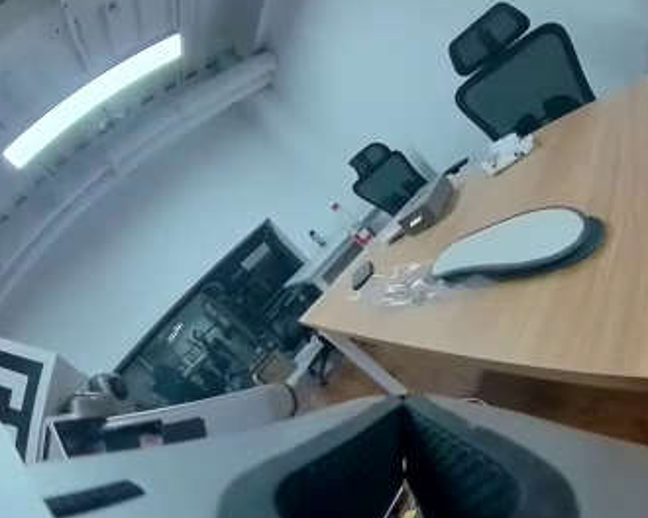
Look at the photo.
Is it the point at x=352, y=108 or the point at x=273, y=183 that's closer to the camera?
=> the point at x=352, y=108
Do you think the point at x=501, y=385 or the point at x=160, y=40 is closer to the camera?
=> the point at x=501, y=385
Can you tell how far the point at x=234, y=36 is from the camera?
=> 2.60 m
Camera distance of the point at x=307, y=334?
=> 2.77 m
Work out how far the point at x=324, y=193 is from the camera's viewpoint.
=> 3.38 m
